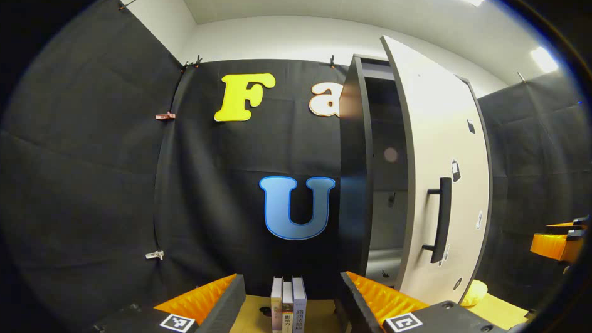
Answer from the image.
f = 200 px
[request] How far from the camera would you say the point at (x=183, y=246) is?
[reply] It's about 0.742 m away.
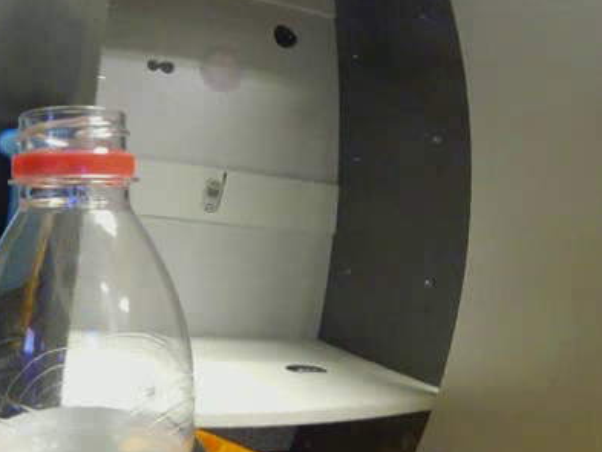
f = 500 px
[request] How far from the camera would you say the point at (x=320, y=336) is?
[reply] It's about 0.680 m away.
